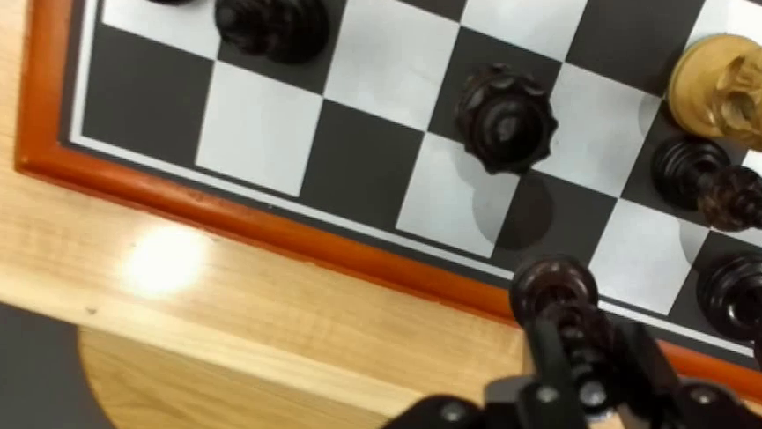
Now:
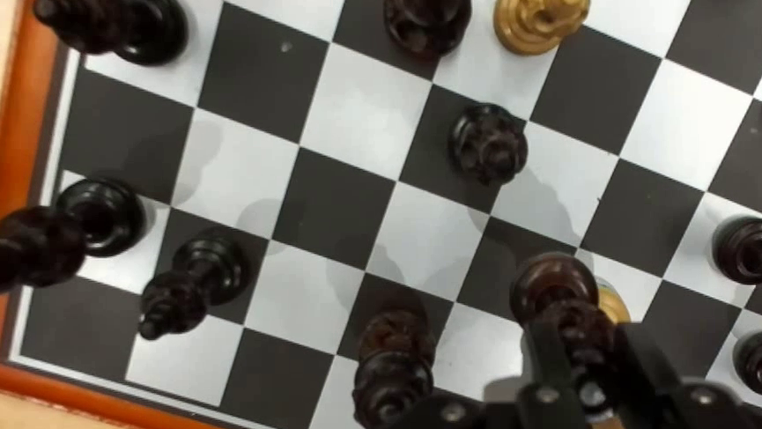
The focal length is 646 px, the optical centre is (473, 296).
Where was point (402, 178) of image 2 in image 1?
out of view
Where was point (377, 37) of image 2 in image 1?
out of view
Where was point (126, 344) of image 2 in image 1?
[195, 121]
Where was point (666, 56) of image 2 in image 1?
out of view
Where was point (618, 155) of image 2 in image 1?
out of view
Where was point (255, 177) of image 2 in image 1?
out of view
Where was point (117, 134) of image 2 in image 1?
out of view
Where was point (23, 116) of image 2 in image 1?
out of view
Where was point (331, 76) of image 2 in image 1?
out of view
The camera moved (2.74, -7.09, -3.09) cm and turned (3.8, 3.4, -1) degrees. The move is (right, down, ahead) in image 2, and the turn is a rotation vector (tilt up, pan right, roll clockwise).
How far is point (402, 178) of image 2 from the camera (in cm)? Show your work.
In image 1: out of view, so can't triangulate
Depth by eye ≈ 25.3 cm
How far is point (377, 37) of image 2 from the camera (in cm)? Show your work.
In image 1: out of view, so can't triangulate
Depth by eye ≈ 23.6 cm
